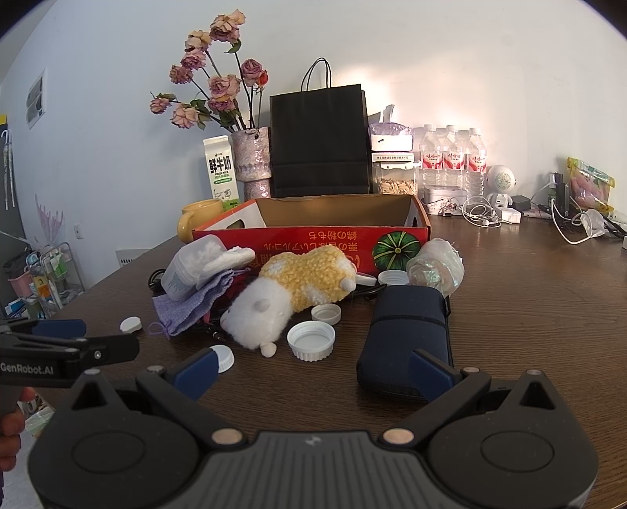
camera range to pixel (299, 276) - 272 mm
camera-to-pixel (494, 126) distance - 606 mm
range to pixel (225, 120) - 690 mm
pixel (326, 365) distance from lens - 238 mm
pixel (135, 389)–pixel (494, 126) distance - 897 mm
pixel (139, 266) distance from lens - 510 mm
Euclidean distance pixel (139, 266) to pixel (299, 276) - 413 mm
